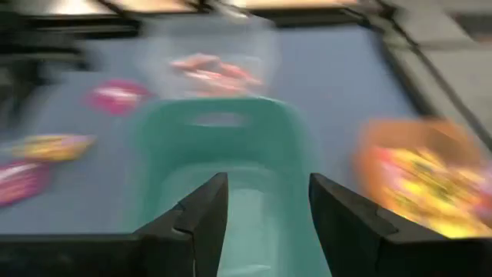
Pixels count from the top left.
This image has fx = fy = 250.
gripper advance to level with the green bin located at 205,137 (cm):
19.5
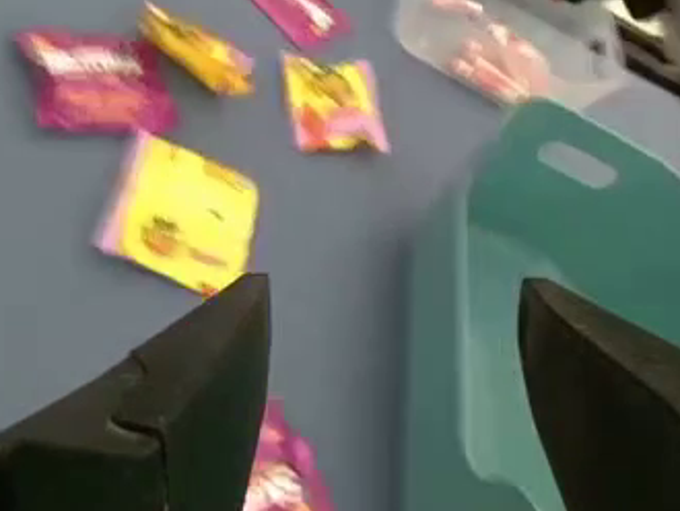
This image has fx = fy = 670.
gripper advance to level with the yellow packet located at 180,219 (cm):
23.3
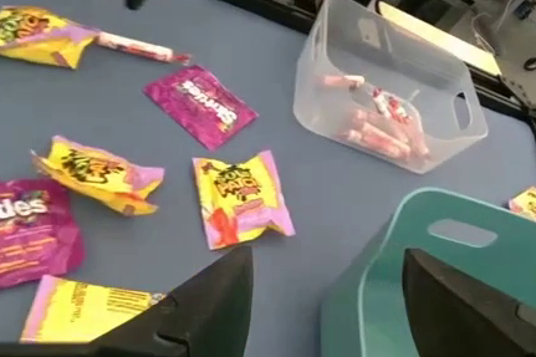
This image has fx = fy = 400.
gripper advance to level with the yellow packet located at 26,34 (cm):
23.8
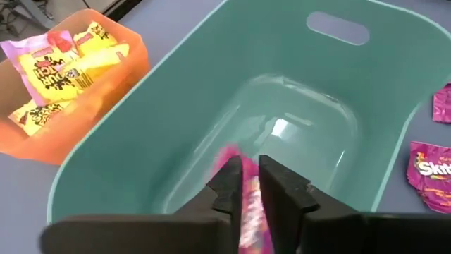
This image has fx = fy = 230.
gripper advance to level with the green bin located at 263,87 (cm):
20.8
